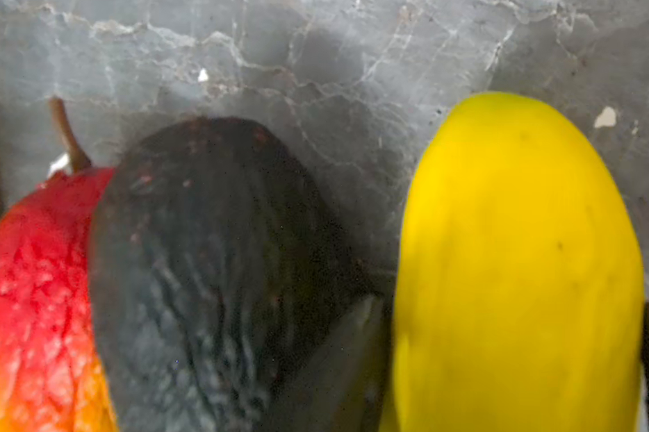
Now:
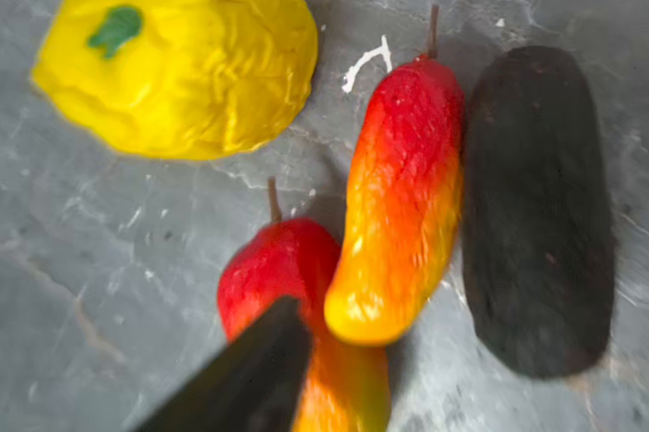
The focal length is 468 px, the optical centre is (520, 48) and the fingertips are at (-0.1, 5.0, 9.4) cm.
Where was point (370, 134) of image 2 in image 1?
out of view
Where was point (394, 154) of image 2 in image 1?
[3, 345]
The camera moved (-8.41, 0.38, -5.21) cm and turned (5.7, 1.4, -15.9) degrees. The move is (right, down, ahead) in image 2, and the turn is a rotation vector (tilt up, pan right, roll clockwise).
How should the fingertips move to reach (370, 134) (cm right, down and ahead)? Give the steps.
In image 1: out of view, so can't triangulate
Estimated depth ≈ 14.6 cm
Right of the camera ≈ -4.7 cm
Down from the camera ≈ 2.5 cm
From the fingertips = (right, down, depth) - fingertips = (-4.7, 2.5, 14.6) - (-0.1, 5.0, 9.4) = (-4.6, -2.5, 5.2) cm
Would closing now pinch that exact spot? no
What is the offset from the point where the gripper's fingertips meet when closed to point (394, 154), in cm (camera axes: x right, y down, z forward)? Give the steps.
In image 1: (3, 345)
Lens distortion: small
Without the rotation = (3, 345) rotated by (-5.7, -1.4, 15.9) degrees = (-128, 251)
Shift in x = -128 - 394 = -522 px
Pixels from centre = -128 - 520 = -648 px
Depth = (focal length * move right - pixels from centre * move ahead) / shift = (468 * (-8.41) - (-648) * (-5.21)) / (-522) = (-3935.88 - 3376.08) / (-522) = -7311.96 / (-522) = 14.0 cm
Right of the camera ≈ -3.8 cm
Down from the camera ≈ 3.0 cm
From the fingertips = (right, down, depth) - fingertips = (-3.8, 3.0, 14.0) - (-0.1, 5.0, 9.4) = (-3.7, -2.0, 4.6) cm
Would closing now pinch that exact spot? no
